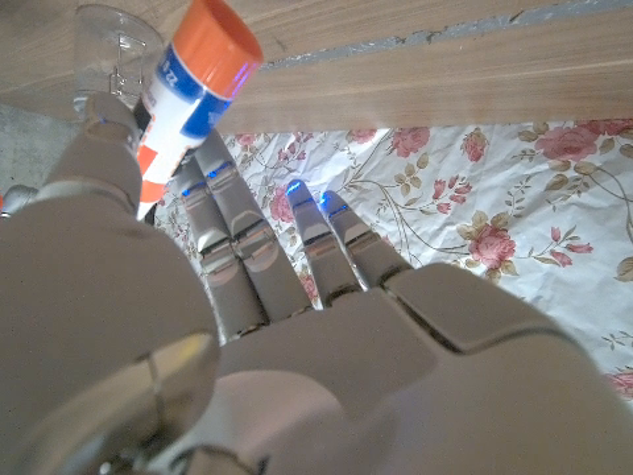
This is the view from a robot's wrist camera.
What's the range from the camera to the spot at pixel column 592, row 152?
=> 42.4 cm
What's the range from the camera to the spot at pixel column 317, row 28?
=> 26.8 cm
What's the range from the camera to the spot at pixel column 472, row 248?
=> 47.1 cm
What's the range from the camera to the spot at pixel column 96, row 48?
=> 26.4 cm
What's the range from the camera to the spot at pixel column 466, row 257?
=> 47.4 cm
What's the range from the camera to the spot at pixel column 446, row 57?
=> 30.2 cm
How far is the spot at pixel column 472, row 248 away from the spot at pixel column 446, row 57?
=> 26.7 cm
If you measured straight from the spot at pixel column 466, row 257 to the spot at pixel column 537, row 281 with a ruler, what would you get?
=> 8.8 cm
